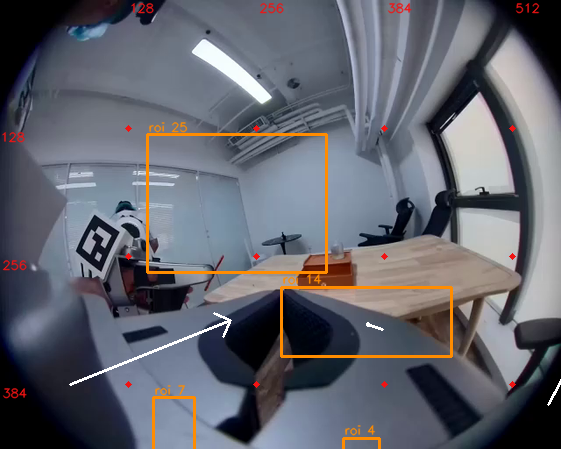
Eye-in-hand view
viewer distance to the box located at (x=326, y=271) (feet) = 2.0
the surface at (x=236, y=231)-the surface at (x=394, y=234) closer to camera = surface at (x=394, y=234)
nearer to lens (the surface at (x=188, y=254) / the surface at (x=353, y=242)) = surface at (x=188, y=254)
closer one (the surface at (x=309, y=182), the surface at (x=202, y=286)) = surface at (x=202, y=286)
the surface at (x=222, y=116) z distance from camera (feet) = 7.1
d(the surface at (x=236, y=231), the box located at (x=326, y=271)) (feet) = 8.4
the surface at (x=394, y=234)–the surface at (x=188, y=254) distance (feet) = 9.7
